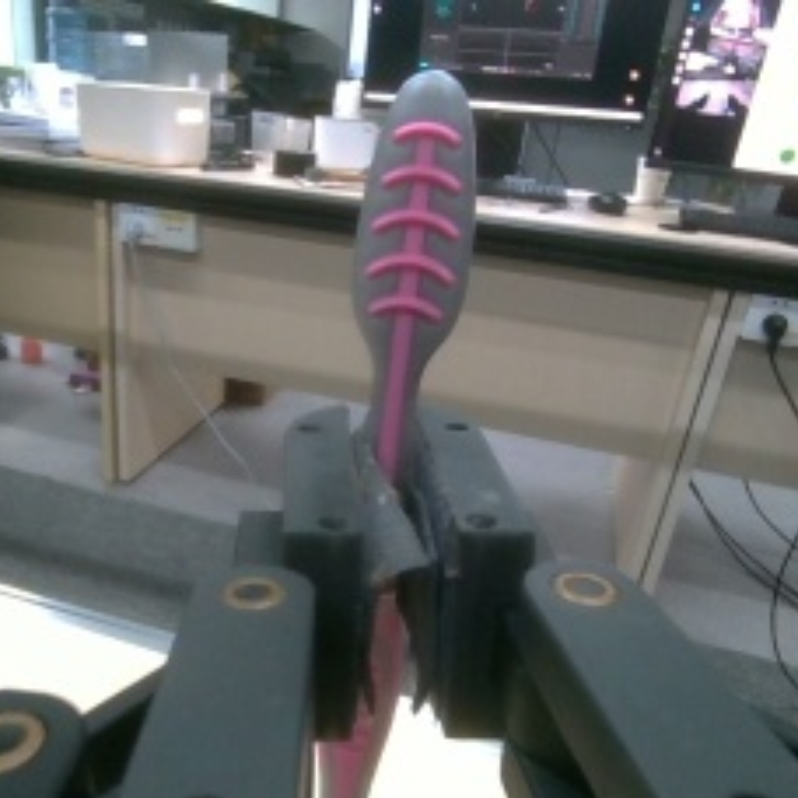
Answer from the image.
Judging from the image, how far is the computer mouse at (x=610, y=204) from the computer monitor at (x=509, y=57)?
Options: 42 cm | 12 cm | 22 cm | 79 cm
42 cm
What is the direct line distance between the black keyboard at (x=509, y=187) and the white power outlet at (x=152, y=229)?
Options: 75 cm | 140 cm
75 cm
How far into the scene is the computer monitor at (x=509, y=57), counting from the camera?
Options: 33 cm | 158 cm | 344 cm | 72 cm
158 cm
